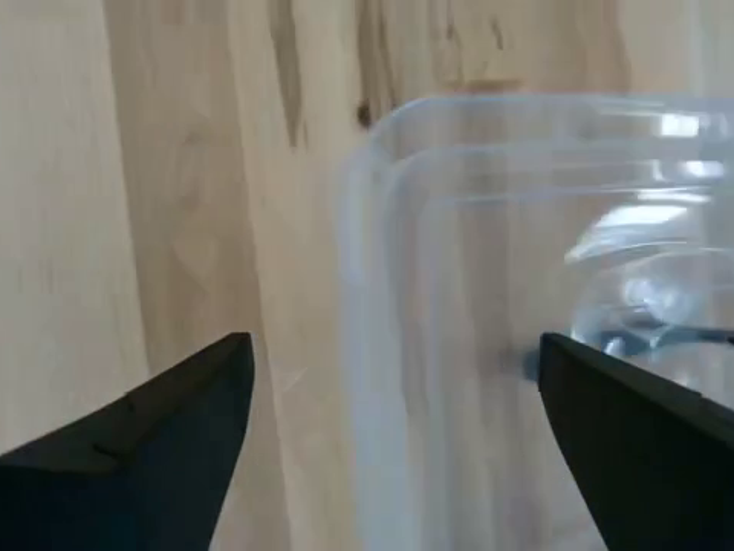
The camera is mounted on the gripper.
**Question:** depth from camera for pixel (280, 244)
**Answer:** ~194 mm

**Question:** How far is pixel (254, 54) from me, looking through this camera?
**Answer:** ~193 mm

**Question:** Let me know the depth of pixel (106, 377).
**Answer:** ~177 mm

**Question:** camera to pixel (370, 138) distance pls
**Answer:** ~205 mm

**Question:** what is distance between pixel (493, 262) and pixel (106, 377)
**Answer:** ~160 mm

